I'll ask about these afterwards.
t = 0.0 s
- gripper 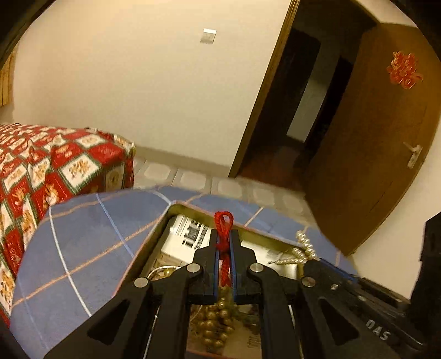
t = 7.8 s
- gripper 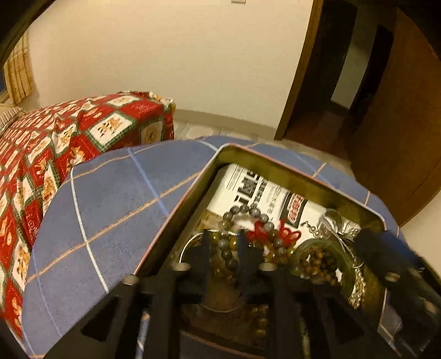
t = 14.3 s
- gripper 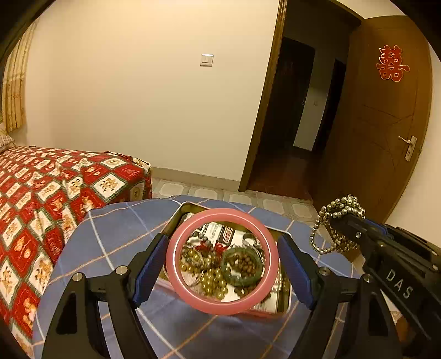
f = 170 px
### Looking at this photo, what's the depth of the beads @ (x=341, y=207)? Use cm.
11.9 cm

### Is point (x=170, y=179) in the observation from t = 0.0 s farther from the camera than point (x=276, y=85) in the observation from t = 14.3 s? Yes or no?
no

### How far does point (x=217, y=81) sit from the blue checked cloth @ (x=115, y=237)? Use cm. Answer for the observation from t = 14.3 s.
118.7 cm

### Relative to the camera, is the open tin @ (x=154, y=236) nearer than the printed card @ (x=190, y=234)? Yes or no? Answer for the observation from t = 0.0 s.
yes

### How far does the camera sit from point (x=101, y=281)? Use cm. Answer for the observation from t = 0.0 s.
13.5 cm

